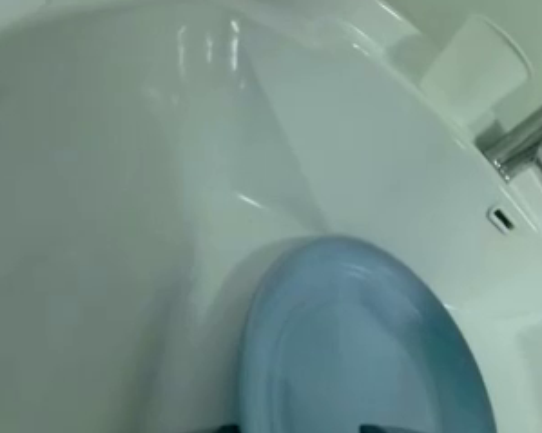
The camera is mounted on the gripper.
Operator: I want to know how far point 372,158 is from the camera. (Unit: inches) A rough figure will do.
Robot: I'd estimate 8 in.
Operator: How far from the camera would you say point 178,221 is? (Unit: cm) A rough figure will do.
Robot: Approximately 16 cm.
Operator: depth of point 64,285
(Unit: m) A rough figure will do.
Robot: Approximately 0.11 m.
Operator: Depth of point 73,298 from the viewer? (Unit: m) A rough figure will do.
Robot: The camera is 0.11 m from point 73,298.
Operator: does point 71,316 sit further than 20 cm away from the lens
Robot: no
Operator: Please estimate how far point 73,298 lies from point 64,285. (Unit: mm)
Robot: Approximately 7 mm.
